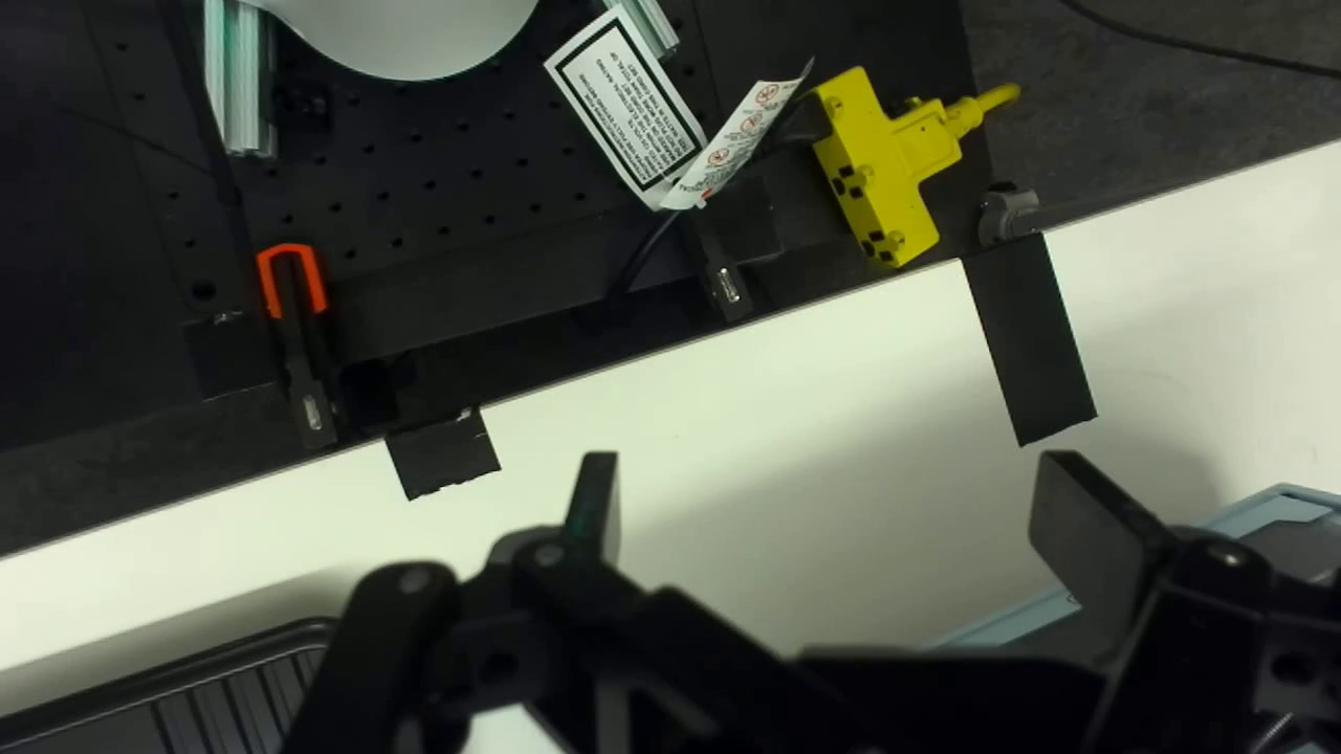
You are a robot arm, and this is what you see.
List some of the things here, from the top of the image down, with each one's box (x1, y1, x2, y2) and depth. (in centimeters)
white paper tag: [545, 4, 706, 208], 43.3 cm
yellow power splitter: [813, 67, 1020, 267], 42.4 cm
black clamp: [681, 212, 753, 323], 43.2 cm
black tape strip: [963, 234, 1097, 446], 43.4 cm
black clamp: [257, 243, 338, 449], 40.6 cm
black tape strip: [182, 314, 283, 399], 42.7 cm
black tape strip: [386, 408, 501, 500], 39.9 cm
light blue plastic bin: [935, 484, 1341, 754], 40.6 cm
black plastic tray: [0, 619, 334, 754], 38.0 cm

